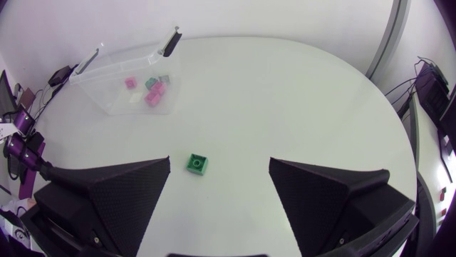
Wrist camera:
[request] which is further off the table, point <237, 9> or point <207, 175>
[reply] Point <237, 9>
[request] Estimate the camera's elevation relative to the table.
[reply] 29.8 cm
